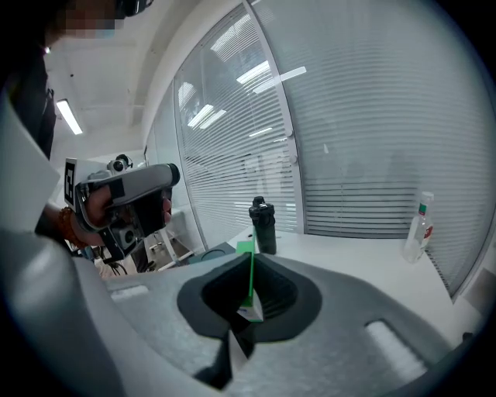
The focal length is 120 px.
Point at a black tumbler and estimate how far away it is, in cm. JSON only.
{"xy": [262, 211], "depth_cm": 36.9}
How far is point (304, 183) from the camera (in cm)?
47.4
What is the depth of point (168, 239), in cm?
148.5
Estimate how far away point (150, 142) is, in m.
1.979
